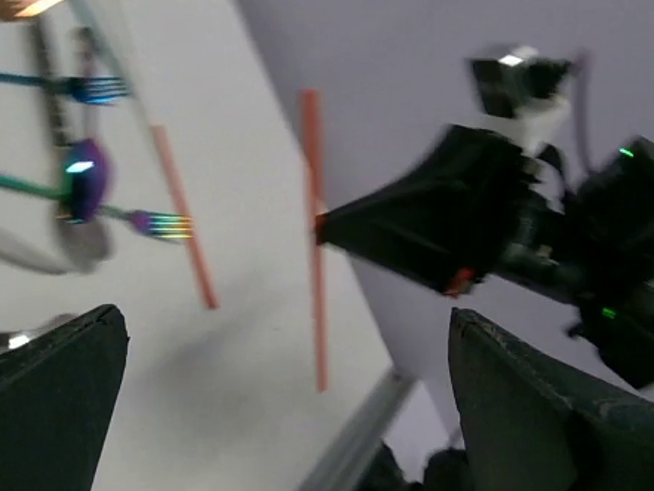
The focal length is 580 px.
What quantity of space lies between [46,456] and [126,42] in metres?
0.54

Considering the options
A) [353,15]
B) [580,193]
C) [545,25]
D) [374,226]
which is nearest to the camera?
[374,226]

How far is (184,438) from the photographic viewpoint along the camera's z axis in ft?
1.52

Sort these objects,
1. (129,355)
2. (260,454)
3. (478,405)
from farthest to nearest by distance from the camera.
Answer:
(260,454) > (129,355) > (478,405)

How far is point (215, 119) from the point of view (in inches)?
26.05

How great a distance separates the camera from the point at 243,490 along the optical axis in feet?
1.64

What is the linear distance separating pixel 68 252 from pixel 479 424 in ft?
1.25

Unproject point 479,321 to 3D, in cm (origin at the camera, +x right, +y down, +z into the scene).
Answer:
(3.4, 1.7, 13.0)

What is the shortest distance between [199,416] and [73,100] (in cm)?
28.6

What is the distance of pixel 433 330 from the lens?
2.855 ft

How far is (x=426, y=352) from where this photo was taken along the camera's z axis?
88.3 centimetres

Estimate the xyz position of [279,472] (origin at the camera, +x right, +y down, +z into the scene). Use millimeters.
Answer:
(-45, 216, 548)

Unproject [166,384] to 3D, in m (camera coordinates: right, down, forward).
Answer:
(-0.130, 0.113, 0.465)

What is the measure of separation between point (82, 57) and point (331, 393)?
1.440 ft

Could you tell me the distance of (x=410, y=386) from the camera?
0.87 m

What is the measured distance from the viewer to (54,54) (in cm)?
47.8

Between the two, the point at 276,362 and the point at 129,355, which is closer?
the point at 129,355

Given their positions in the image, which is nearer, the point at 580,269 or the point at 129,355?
the point at 580,269

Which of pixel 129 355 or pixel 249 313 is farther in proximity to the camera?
pixel 249 313

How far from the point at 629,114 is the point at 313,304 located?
0.45 metres

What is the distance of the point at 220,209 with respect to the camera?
60.8cm

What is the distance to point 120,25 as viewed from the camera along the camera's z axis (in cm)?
57.0

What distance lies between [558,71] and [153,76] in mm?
398
